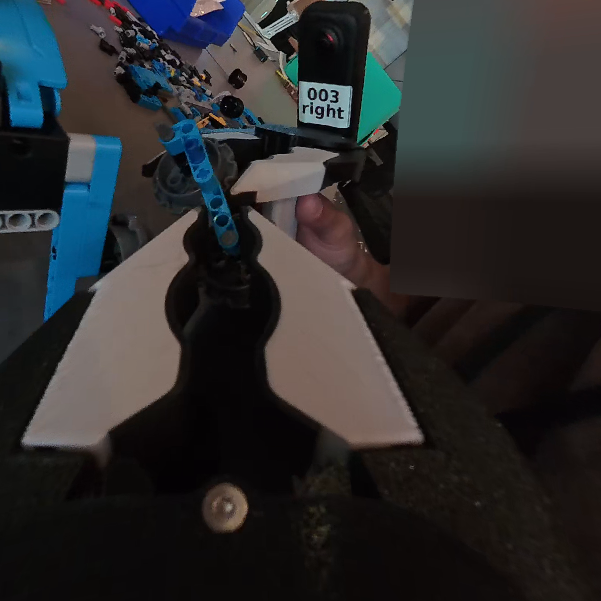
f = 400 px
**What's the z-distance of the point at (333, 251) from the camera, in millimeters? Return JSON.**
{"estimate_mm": 296}

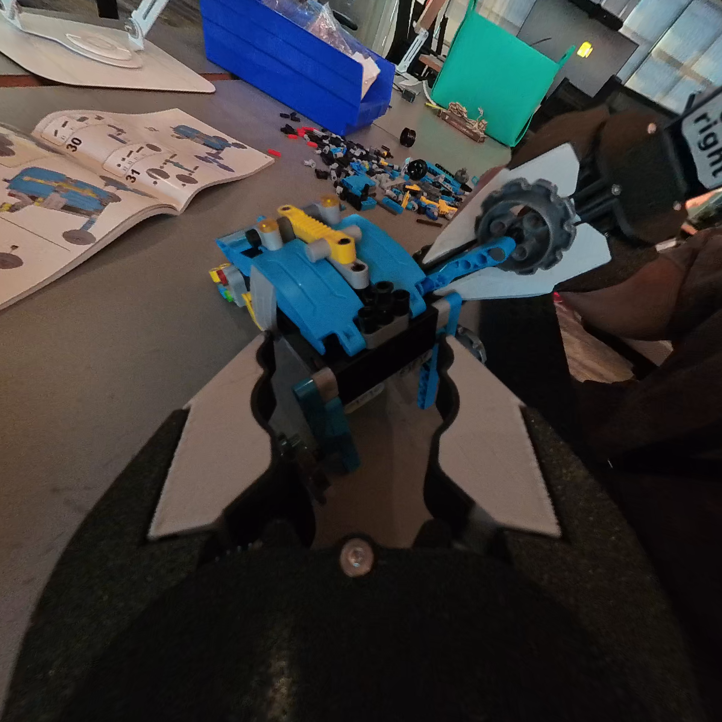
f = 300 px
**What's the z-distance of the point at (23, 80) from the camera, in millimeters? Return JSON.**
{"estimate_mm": 290}

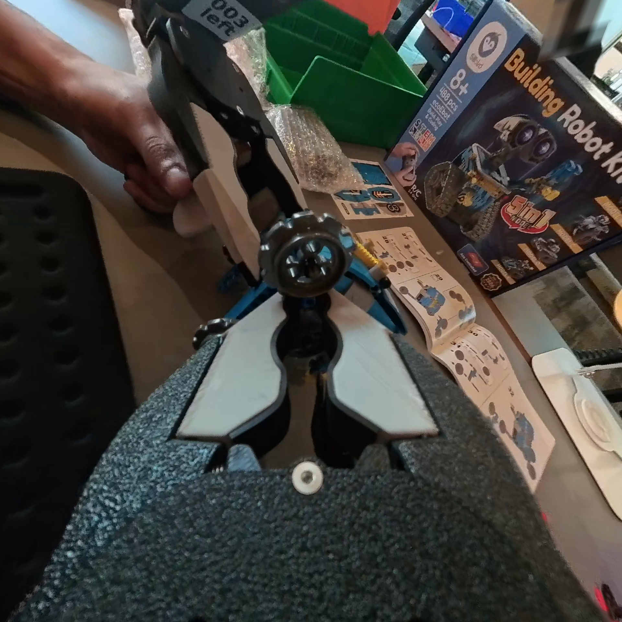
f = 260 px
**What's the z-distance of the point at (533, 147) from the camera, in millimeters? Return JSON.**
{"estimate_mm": 335}

